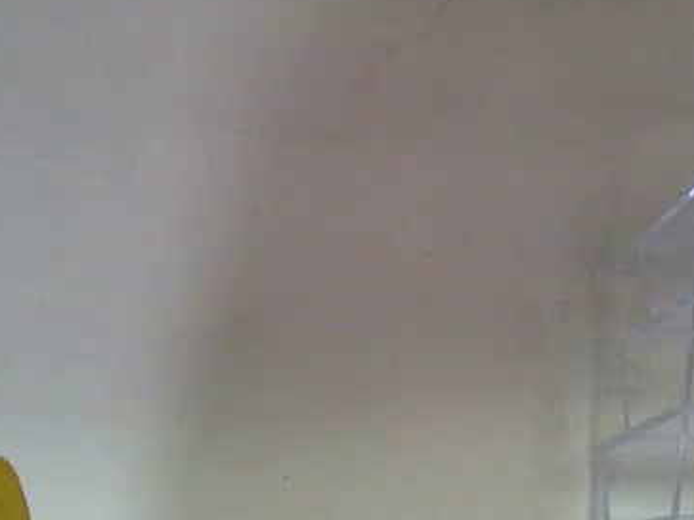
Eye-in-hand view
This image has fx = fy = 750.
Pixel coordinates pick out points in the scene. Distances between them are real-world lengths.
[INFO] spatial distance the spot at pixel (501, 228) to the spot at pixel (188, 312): 10.9cm.
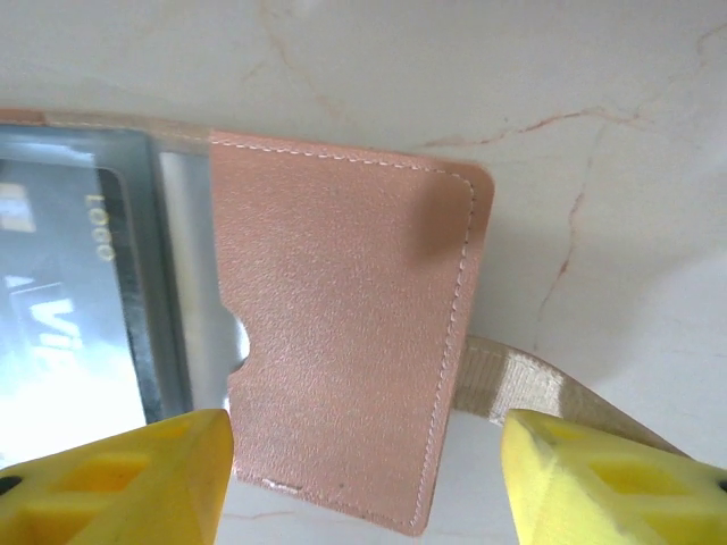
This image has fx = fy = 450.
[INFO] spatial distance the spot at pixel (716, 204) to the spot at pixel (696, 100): 2.3cm.
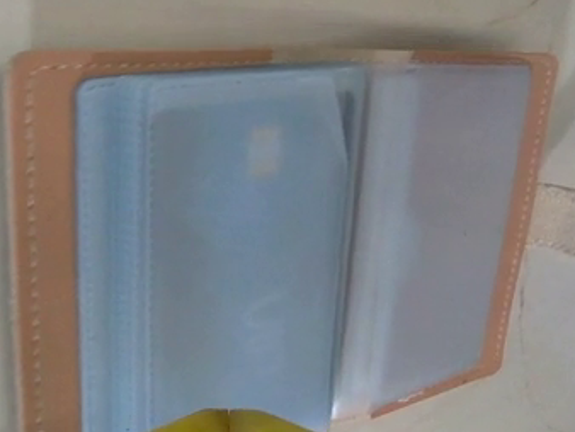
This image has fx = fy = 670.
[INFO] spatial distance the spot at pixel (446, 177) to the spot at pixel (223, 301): 7.7cm.
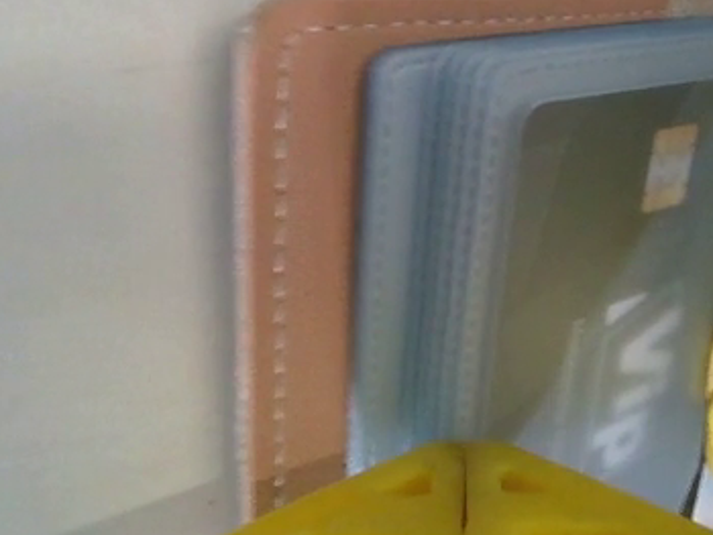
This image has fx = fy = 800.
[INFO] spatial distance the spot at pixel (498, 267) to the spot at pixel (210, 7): 3.9cm.
